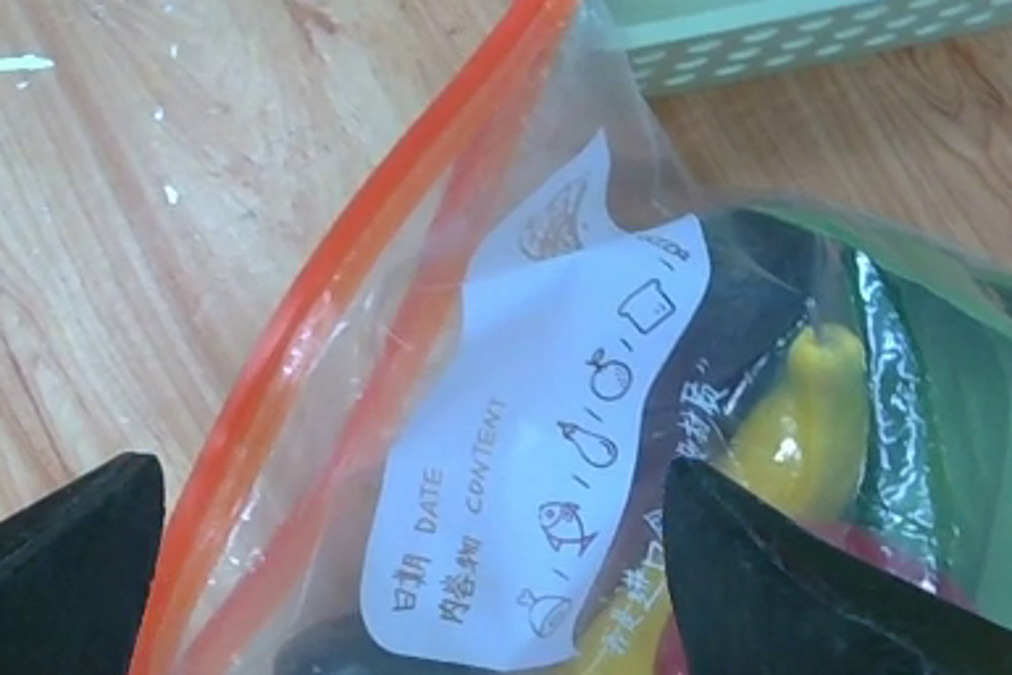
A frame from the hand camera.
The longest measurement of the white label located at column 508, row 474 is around 10.7 centimeters.
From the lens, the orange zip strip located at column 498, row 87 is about 20.9 centimeters away.
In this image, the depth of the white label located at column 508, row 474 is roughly 20.9 centimeters.
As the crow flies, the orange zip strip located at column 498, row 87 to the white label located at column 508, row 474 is 7.9 centimeters.
